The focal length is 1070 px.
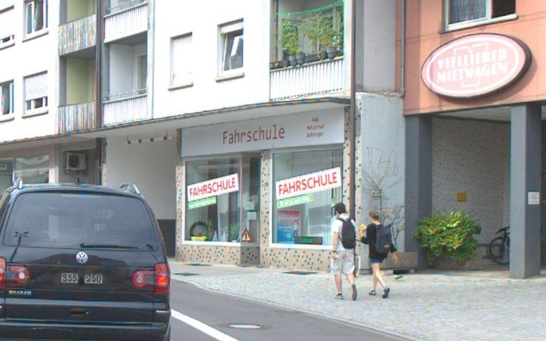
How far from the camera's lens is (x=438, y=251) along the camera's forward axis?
25.5m

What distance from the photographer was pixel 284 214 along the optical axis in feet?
91.2

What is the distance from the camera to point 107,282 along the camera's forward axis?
8607mm

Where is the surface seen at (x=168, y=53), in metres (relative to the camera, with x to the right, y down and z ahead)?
(-3.14, -3.36, 32.08)

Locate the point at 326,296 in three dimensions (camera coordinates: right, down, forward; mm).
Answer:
(989, 2244, 20098)

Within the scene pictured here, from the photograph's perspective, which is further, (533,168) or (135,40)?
(135,40)

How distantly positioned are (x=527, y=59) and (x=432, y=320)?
8.59 metres

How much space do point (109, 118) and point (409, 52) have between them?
41.1 ft

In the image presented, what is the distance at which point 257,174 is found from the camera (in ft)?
98.1

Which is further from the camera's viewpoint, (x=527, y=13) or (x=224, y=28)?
(x=224, y=28)

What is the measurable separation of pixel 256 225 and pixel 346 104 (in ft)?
17.9

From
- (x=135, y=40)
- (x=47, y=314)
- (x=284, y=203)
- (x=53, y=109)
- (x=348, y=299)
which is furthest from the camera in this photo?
(x=53, y=109)

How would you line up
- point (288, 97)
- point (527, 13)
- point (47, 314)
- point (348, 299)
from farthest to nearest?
point (288, 97)
point (527, 13)
point (348, 299)
point (47, 314)

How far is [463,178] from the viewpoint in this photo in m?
27.2

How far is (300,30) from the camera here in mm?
28572

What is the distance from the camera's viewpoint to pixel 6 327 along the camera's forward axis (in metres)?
8.40

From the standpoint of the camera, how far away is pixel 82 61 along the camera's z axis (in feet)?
126

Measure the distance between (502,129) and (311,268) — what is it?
6.10 m

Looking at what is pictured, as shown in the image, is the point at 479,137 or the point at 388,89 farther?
the point at 479,137

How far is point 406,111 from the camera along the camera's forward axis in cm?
2598

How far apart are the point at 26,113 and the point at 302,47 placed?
54.9ft

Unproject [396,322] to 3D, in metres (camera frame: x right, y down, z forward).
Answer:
(1.80, 2.13, 15.97)

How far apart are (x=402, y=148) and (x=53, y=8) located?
57.7ft
